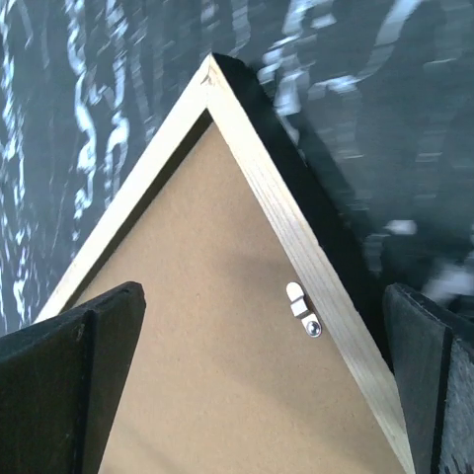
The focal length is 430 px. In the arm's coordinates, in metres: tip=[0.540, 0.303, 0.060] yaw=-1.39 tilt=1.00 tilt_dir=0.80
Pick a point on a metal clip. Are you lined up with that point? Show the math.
Metal clip: at (304, 315)
Going straight down, the gripper lands at: (297, 282)
Error right in the picture: about -0.003 m
Error up in the picture: about -0.015 m
Picture right, in the arm's axes = (cos(yaw), sin(yaw)) = (cos(-1.39), sin(-1.39)) = (0.180, -0.984)
Picture up, in the arm's axes = (-sin(yaw), cos(yaw)) = (0.984, 0.180)
Move = error right * picture right + error up * picture up = -0.003 * (0.180, -0.984) + (-0.015) * (0.984, 0.180) = (-0.015, 0.000) m
Target = tip + move = (0.540, 0.303) + (-0.015, 0.000) = (0.525, 0.303) m
Length of the move = sqrt((-0.015)^2 + 0.000^2) = 0.015 m
Lined up (within 0.02 m)? 0.015 < 0.02, so yes
